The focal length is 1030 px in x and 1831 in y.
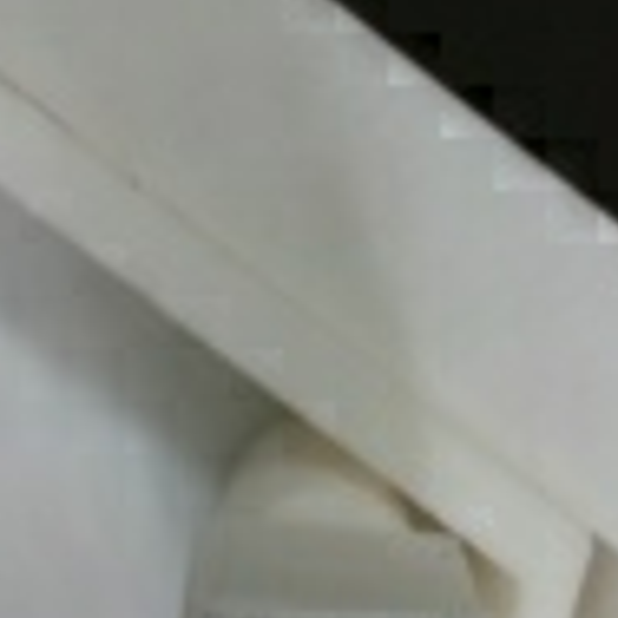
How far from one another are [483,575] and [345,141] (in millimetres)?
35

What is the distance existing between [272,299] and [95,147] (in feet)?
0.074

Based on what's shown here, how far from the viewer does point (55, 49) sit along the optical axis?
0.386 ft

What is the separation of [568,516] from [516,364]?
0.012m

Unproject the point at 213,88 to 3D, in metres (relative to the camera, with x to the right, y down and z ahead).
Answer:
(-0.011, -0.014, 0.119)

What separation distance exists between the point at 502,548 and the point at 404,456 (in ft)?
0.044

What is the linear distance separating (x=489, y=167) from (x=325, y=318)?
2.1cm

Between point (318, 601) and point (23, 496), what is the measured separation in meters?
0.057

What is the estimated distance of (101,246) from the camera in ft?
0.391

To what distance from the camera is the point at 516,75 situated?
0.147 meters

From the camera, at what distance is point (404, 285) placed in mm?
121

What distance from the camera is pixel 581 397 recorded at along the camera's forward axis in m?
0.124

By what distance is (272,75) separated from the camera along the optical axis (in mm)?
119

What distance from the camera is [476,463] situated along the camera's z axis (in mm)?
124

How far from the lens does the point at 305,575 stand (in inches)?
4.49

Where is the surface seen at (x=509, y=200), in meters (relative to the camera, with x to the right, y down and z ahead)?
(0.023, -0.007, 0.121)

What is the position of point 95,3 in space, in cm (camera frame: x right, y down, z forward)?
(-2.4, -1.9, 11.7)

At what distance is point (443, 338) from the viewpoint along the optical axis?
0.122m
